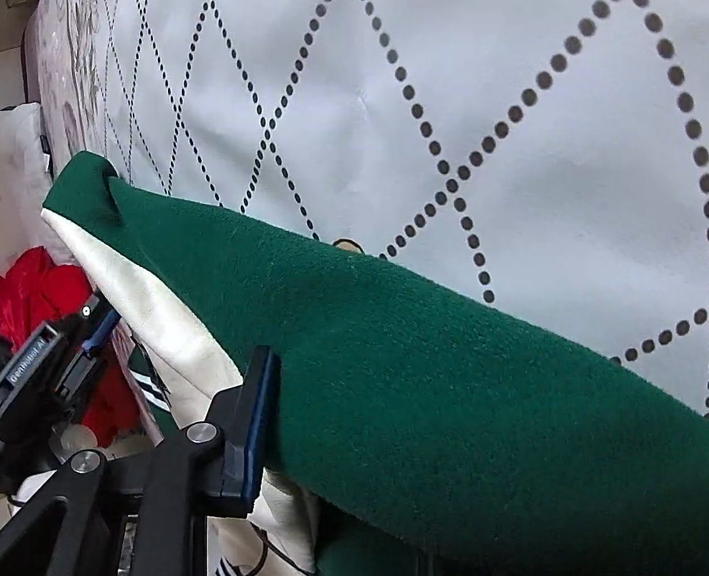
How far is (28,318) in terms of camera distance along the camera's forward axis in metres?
0.735

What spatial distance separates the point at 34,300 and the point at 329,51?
3.490ft

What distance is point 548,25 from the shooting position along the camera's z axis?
5.2cm

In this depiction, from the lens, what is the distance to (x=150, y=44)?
0.509 feet

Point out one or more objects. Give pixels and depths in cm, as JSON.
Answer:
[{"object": "quilted bedspread", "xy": [501, 23], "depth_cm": 5.7}]

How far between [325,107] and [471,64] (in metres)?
0.045

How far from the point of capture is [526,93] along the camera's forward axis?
62 mm

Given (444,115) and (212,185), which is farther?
(212,185)

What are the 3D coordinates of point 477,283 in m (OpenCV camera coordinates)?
(0.029, -0.001, 0.088)

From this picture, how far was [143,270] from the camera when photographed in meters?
0.172

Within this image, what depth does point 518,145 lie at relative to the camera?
2.65 inches

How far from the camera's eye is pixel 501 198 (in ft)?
0.246

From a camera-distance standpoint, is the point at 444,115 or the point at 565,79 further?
the point at 444,115

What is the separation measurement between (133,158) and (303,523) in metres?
0.250

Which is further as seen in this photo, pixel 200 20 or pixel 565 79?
pixel 200 20

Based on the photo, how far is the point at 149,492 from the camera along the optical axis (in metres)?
0.059

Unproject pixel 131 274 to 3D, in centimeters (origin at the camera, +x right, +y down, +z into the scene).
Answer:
(-11.1, -0.5, 17.1)

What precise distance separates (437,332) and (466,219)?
27 millimetres
